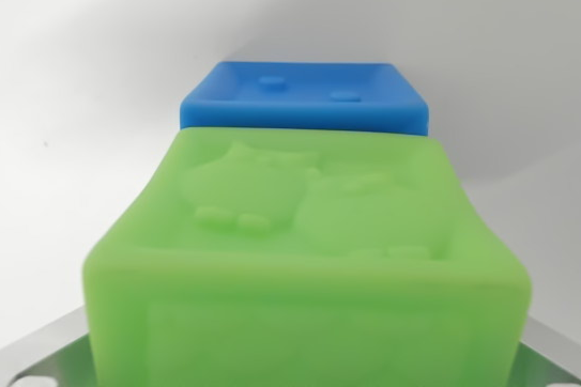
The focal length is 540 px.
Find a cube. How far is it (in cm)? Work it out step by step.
Position in the image: (367, 97)
Endpoints: (191, 93), (423, 99)
Size in pixels = √((423 − 191)² + (99 − 93)²) = 232 px
Physical size ≈ 5.2 cm
Distance from the camera = focal length × physical size / size in pixels = 540 × 5.2 / 232 = 12.1 cm
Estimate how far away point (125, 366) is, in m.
0.074
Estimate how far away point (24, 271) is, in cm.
18.3
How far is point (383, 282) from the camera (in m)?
0.069
